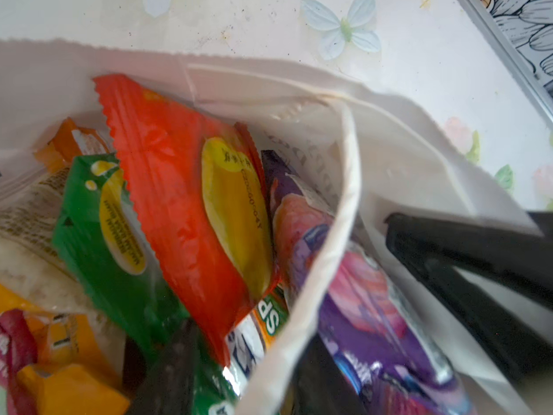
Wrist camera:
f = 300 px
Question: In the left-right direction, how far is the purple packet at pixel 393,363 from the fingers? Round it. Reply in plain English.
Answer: The left/right gap between the gripper fingers and the purple packet at pixel 393,363 measures 4 centimetres right.

